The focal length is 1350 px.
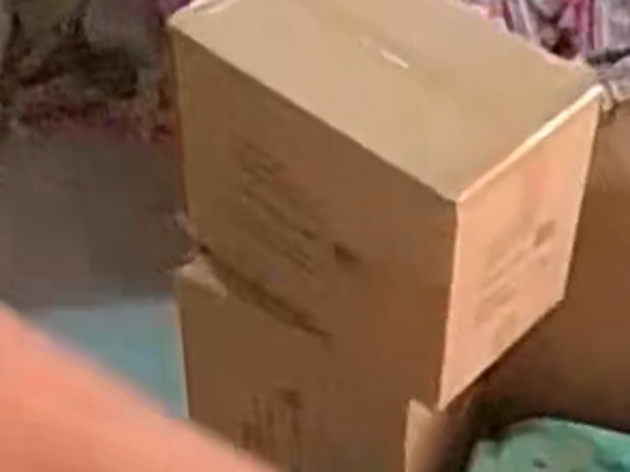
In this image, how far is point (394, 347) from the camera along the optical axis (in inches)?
54.76

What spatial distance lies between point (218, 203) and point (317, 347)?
0.188 metres

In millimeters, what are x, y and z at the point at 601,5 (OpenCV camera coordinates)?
(351, -283, 1634)

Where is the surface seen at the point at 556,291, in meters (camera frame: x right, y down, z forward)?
(0.252, 0.058, 1.406)

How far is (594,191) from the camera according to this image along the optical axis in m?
1.454

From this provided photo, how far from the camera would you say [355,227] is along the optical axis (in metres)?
1.354

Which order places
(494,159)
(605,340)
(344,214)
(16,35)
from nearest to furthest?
(494,159), (344,214), (605,340), (16,35)

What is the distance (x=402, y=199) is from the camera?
1274 millimetres

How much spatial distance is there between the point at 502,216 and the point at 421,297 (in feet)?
0.410

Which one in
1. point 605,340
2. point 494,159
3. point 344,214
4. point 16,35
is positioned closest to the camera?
point 494,159

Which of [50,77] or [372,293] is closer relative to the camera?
[372,293]

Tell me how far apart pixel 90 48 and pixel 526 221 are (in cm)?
110.0

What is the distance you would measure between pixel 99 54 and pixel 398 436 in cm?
100.3

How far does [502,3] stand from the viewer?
168.1cm

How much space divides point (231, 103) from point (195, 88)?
4.1 centimetres

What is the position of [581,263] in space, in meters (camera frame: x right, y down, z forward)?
(0.304, 0.032, 1.530)

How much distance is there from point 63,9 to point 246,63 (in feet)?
3.173

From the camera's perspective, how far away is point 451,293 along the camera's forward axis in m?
1.277

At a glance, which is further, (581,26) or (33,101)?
(33,101)

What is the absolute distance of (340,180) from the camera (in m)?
1.330

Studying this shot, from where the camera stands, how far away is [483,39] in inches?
52.48

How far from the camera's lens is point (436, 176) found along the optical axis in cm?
122.3
